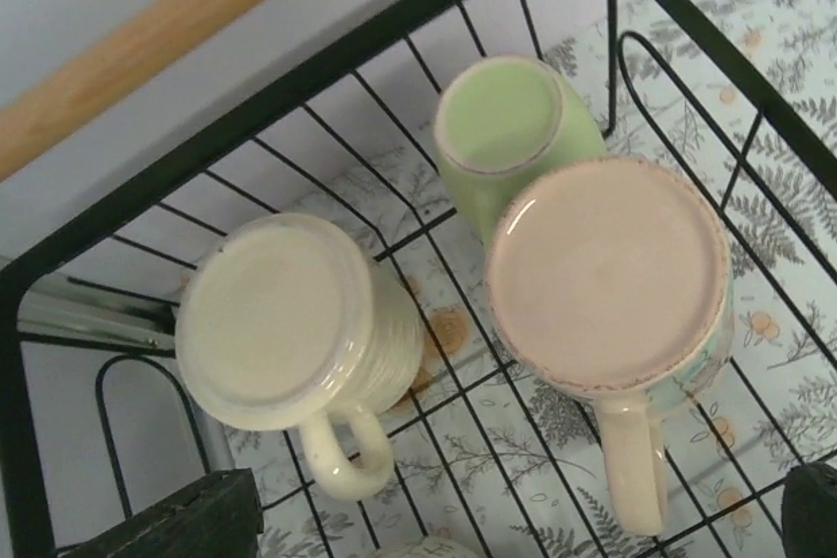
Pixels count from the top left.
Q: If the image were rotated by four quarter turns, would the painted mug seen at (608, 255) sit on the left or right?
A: right
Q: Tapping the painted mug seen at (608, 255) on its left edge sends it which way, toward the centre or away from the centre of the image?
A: away from the centre
